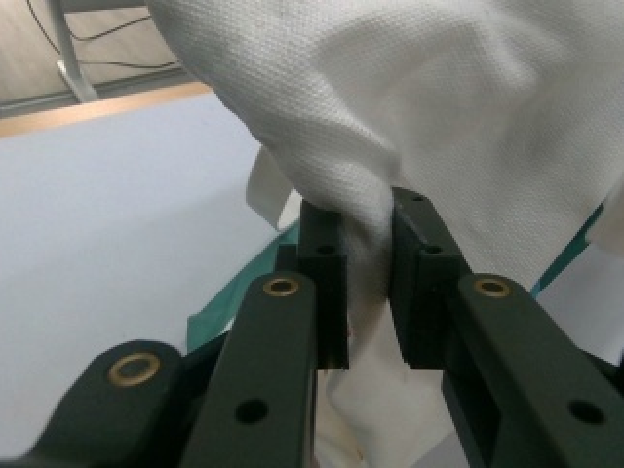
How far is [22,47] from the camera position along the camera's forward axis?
1770mm

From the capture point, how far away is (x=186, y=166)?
0.38 meters

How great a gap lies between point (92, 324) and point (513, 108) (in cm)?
25.4

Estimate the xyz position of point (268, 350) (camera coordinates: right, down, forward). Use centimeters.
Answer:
(-0.6, 1.7, 6.2)

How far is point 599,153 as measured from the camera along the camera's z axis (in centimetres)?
14.1

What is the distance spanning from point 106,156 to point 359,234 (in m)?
0.34

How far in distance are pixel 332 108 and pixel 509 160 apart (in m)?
0.08

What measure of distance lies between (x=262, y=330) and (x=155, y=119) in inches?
15.92

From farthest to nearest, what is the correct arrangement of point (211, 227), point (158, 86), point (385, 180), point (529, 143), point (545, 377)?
point (158, 86)
point (211, 227)
point (529, 143)
point (385, 180)
point (545, 377)

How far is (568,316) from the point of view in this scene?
31.0 centimetres

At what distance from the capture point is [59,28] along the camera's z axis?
1509 millimetres

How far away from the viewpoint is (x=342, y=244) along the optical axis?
0.287 feet

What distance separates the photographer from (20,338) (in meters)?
0.25

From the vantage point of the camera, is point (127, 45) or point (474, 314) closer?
point (474, 314)

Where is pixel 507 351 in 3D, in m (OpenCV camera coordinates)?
(0.028, 0.017, 0.059)

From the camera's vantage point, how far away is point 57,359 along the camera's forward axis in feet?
0.80

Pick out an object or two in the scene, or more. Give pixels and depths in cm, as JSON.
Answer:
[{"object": "white cloth", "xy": [369, 264], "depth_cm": 10.6}]

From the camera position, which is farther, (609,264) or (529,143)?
(609,264)
